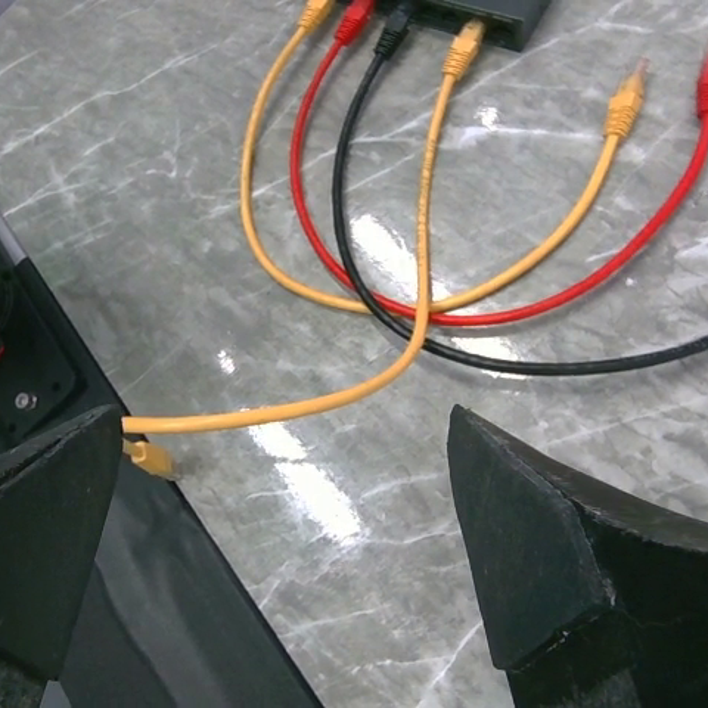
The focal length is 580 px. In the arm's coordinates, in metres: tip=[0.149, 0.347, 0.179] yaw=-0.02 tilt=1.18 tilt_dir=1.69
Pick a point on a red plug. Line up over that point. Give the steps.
Red plug: at (347, 28)
Going straight down, the gripper lands at: (400, 472)
Gap right in the picture ≈ -0.015 m
Gap up in the picture ≈ 0.270 m
Picture right, in the arm's axes = (cos(yaw), sin(yaw)) = (cos(-0.02), sin(-0.02)) = (1.000, -0.020)
Picture up, in the arm's axes = (-sin(yaw), cos(yaw)) = (0.020, 1.000)
Move = gap right · picture right + gap up · picture up = -0.015 · (1.000, -0.020) + 0.270 · (0.020, 1.000) = (-0.010, 0.270) m
New position = tip + move = (0.149, 0.347) + (-0.010, 0.270) = (0.139, 0.617) m
Distance to move = √((-0.010)² + 0.270²) = 0.270 m
Already lined up (within 0.02 m)? 0.270 ≥ 0.02, so no
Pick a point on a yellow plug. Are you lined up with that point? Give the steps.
Yellow plug: at (626, 103)
Going straight down, the gripper lands at: (400, 472)
Gap right in the picture ≈ 0.129 m
Gap up in the picture ≈ 0.184 m
Picture right, in the arm's axes = (cos(yaw), sin(yaw)) = (cos(-0.02), sin(-0.02)) = (1.000, -0.020)
Picture up, in the arm's axes = (-sin(yaw), cos(yaw)) = (0.020, 1.000)
Move = gap right · picture right + gap up · picture up = 0.129 · (1.000, -0.020) + 0.184 · (0.020, 1.000) = (0.133, 0.181) m
New position = tip + move = (0.149, 0.347) + (0.133, 0.181) = (0.282, 0.528) m
Distance to move = √(0.133² + 0.181²) = 0.225 m
Lined up (within 0.02 m)? 0.225 ≥ 0.02, so no
